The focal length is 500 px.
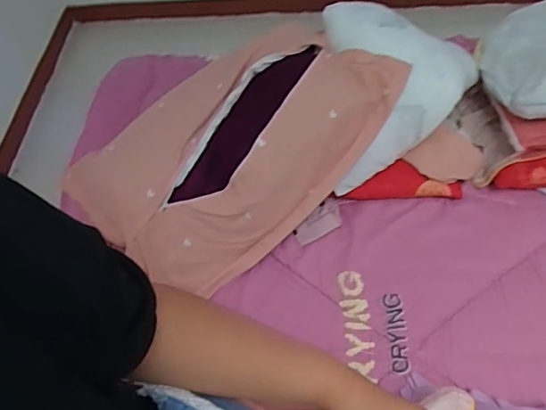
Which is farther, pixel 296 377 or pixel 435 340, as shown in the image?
pixel 435 340

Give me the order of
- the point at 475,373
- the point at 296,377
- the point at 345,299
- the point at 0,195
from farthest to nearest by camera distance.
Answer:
the point at 345,299 > the point at 475,373 > the point at 296,377 > the point at 0,195

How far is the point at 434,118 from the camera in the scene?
3.090ft

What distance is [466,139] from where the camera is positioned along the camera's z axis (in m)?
1.01

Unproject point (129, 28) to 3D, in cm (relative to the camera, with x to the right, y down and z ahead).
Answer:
(-69.9, -86.1, 241.9)

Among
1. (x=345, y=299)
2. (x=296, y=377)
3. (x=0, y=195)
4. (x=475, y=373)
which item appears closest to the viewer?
(x=0, y=195)

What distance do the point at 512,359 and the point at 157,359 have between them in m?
0.64

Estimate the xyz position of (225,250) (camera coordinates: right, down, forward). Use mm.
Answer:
(-90, 85, 929)

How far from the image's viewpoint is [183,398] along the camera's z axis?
0.43 m

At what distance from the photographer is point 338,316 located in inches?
35.09

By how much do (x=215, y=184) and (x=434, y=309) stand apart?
17.88 inches

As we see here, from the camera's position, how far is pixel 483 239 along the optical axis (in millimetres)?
951

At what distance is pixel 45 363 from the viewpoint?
360 millimetres

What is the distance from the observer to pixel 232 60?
1052mm

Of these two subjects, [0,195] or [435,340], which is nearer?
[0,195]

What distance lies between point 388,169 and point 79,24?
78.63 inches

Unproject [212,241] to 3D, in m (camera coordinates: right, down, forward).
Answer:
(-0.112, 0.069, 0.924)

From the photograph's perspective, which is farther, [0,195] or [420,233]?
[420,233]

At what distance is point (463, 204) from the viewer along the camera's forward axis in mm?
989

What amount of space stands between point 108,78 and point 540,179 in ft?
3.62

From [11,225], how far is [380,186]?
79.0cm

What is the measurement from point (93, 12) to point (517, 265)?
2300 millimetres

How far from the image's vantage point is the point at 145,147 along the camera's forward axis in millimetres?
965
